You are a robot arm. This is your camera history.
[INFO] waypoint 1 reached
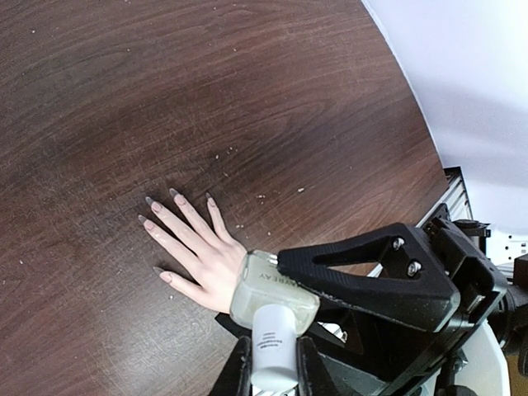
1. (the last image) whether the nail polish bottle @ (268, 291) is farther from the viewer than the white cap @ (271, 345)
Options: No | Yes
Yes
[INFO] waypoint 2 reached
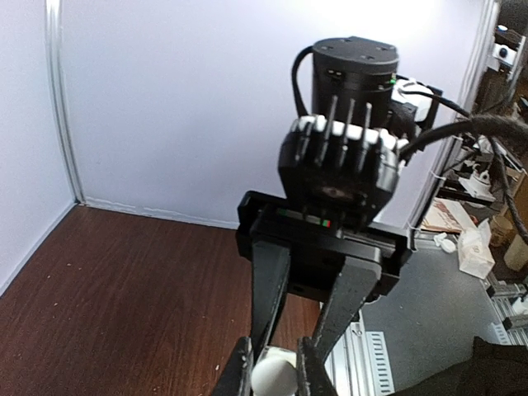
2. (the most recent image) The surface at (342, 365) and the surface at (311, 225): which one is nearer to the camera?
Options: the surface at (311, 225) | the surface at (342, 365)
the surface at (311, 225)
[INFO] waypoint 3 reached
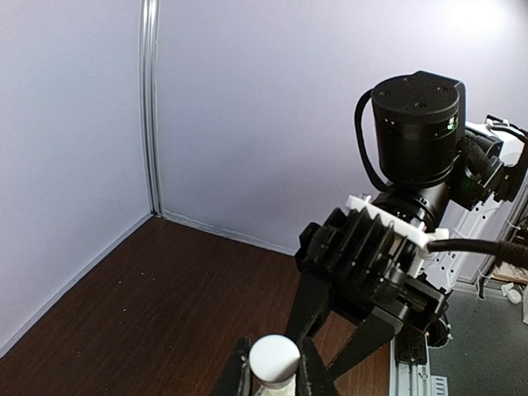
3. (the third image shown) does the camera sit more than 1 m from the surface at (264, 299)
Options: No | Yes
No
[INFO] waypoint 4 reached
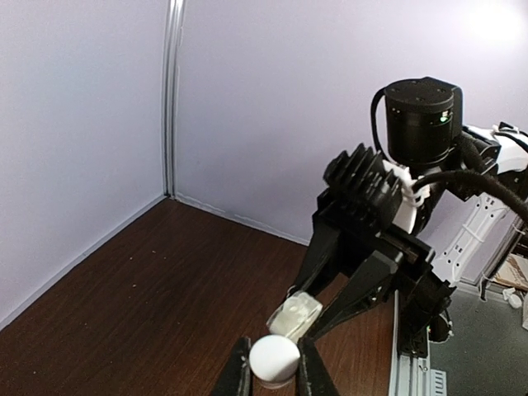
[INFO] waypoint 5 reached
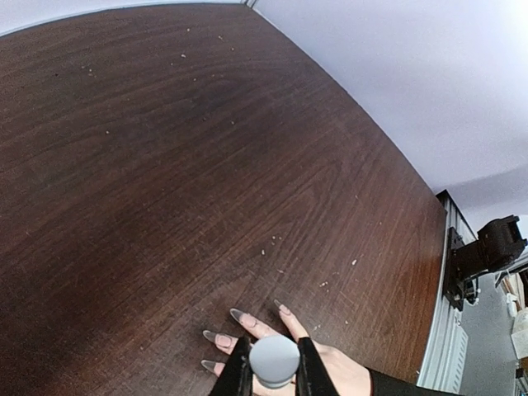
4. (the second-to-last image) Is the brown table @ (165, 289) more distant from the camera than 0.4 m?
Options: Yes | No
Yes
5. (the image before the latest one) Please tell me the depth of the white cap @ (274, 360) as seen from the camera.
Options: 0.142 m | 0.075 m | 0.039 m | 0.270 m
0.075 m
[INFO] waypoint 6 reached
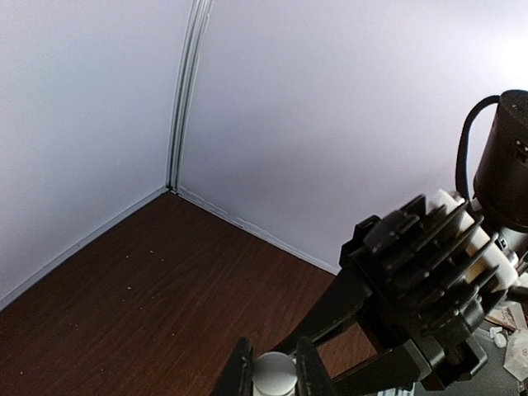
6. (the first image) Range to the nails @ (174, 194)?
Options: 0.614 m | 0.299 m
0.299 m
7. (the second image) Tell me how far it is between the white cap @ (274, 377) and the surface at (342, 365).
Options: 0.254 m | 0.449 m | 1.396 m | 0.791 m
0.449 m
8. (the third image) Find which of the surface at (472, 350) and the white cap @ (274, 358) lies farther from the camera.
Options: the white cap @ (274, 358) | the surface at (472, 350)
the surface at (472, 350)
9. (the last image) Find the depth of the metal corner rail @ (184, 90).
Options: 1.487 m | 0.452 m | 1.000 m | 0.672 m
0.672 m
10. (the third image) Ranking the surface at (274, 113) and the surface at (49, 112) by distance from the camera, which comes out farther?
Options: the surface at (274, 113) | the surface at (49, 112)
the surface at (274, 113)
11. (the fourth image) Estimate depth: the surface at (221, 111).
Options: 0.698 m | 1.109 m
0.698 m
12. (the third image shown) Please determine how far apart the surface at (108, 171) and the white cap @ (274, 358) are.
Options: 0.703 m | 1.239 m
0.703 m
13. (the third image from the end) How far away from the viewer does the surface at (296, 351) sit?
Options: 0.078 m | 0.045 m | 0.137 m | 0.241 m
0.078 m
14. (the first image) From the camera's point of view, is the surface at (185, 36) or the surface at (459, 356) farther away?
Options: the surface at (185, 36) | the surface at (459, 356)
the surface at (185, 36)
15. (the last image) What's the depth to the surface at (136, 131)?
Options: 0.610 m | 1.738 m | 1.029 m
0.610 m
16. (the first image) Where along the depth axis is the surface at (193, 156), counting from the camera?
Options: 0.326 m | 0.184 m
0.326 m
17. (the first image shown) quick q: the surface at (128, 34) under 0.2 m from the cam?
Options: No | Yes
No
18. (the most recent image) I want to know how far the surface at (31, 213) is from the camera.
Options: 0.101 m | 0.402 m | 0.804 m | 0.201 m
0.402 m
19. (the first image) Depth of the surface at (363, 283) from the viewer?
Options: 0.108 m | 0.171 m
0.108 m
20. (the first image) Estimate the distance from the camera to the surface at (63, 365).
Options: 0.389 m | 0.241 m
0.241 m
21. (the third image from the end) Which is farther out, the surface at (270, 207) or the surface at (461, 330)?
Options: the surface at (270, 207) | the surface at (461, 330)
the surface at (270, 207)
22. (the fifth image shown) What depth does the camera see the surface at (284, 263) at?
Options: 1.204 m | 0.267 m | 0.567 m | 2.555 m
0.267 m
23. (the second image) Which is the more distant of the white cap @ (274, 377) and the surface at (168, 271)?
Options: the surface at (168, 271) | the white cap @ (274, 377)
the surface at (168, 271)
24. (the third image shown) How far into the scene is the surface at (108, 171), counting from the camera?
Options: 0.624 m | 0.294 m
0.624 m
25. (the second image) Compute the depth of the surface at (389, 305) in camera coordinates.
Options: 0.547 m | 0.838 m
0.547 m
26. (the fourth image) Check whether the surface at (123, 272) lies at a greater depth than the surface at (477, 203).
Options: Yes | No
Yes
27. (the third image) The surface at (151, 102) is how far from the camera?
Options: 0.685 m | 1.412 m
0.685 m
